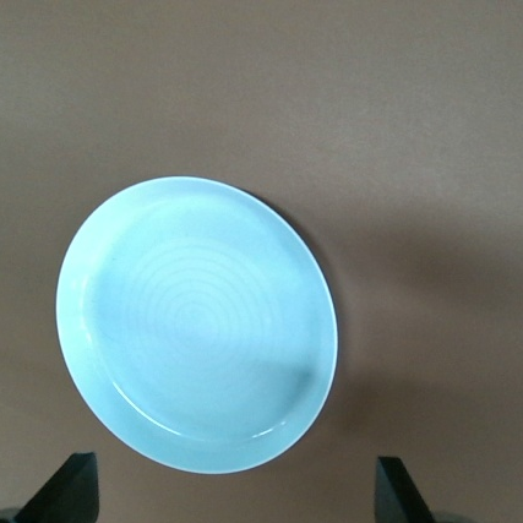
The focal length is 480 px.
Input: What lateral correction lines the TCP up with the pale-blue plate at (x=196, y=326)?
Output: Left 0.036 meters
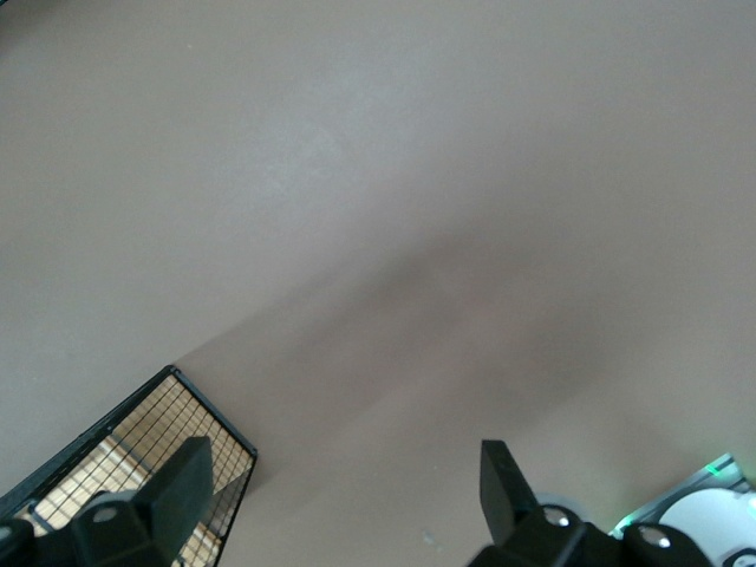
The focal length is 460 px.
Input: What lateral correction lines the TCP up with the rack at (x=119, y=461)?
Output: Left 0.215 meters
